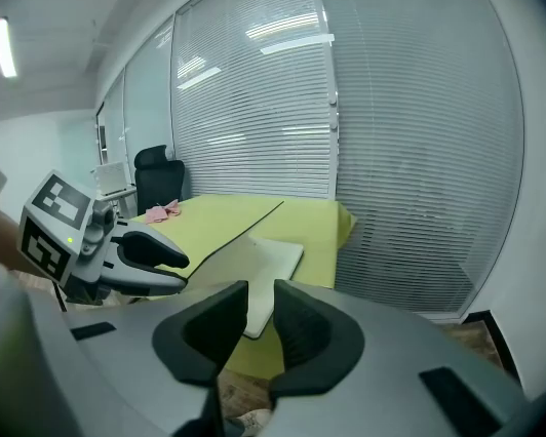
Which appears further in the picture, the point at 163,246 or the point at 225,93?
the point at 225,93

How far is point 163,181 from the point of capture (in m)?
0.928

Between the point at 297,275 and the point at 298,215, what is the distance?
28.1 cm

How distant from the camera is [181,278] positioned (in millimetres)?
166

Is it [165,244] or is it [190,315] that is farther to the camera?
[165,244]

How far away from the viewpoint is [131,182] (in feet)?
4.595

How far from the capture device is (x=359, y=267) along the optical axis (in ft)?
2.469

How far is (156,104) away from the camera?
85.5 cm

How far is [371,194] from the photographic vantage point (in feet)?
2.003

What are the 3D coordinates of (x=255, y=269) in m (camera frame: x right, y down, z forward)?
(-0.031, 0.089, 0.264)

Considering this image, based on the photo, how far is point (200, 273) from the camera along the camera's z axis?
25.8cm

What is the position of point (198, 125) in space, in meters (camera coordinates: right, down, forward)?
(-0.456, -0.567, 0.790)

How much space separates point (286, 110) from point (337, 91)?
231 mm

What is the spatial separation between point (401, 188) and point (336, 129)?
37.3 cm

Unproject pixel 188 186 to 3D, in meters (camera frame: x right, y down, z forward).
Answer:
(-0.609, -0.226, 1.006)

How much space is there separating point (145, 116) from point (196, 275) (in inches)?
62.44

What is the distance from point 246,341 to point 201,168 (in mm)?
973

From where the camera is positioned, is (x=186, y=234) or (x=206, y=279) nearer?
(x=206, y=279)

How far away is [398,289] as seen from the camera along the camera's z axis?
70.5cm

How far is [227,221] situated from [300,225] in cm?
23.7

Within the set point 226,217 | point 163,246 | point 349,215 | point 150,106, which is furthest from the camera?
point 150,106

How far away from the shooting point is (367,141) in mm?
534

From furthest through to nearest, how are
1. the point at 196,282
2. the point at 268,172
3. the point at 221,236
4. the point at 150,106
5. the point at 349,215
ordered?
the point at 150,106
the point at 268,172
the point at 349,215
the point at 221,236
the point at 196,282
